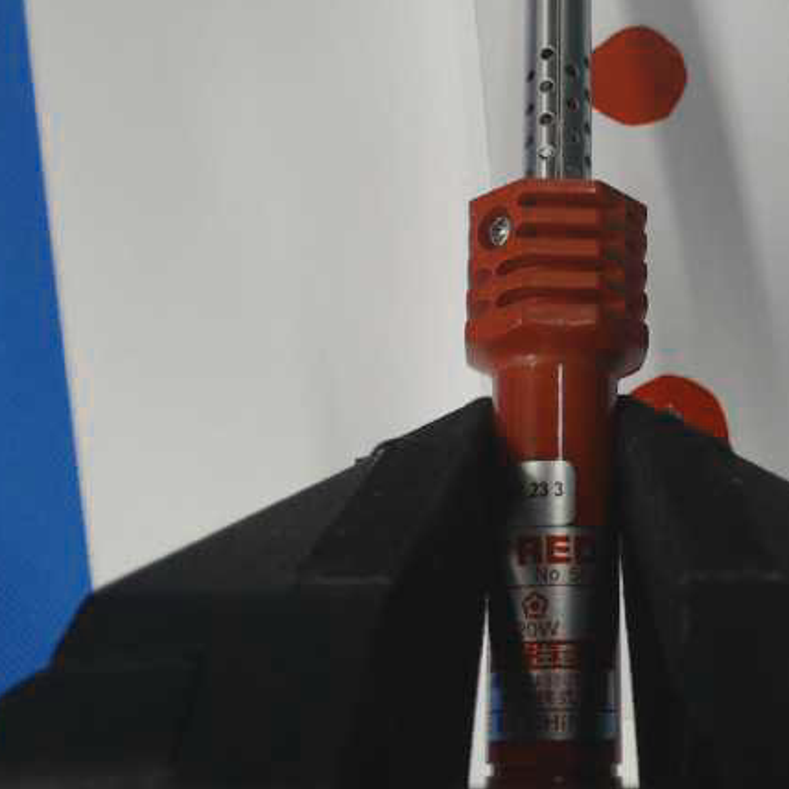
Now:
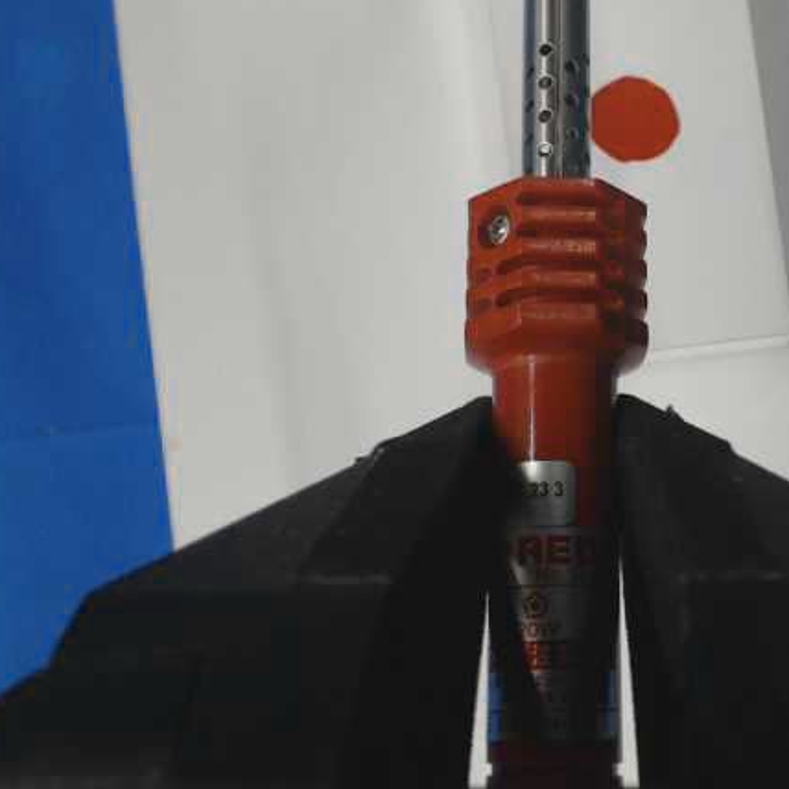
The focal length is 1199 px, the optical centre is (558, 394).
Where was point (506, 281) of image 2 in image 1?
moved
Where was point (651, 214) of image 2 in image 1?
hidden
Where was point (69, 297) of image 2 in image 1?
[5, 567]
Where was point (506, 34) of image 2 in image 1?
hidden
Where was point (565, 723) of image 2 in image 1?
moved
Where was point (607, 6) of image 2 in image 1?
hidden
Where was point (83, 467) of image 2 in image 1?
hidden
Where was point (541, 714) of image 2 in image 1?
moved
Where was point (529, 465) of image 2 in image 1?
moved
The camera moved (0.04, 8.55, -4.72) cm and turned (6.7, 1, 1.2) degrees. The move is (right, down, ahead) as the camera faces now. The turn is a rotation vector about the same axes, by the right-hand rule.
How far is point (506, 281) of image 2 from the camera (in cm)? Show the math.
Match in image 1: it moved, so can't triangulate
Estimated depth ≈ 15.0 cm
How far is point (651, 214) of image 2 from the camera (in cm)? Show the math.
Match in image 1: hidden, so can't triangulate
Estimated depth ≈ 24.9 cm
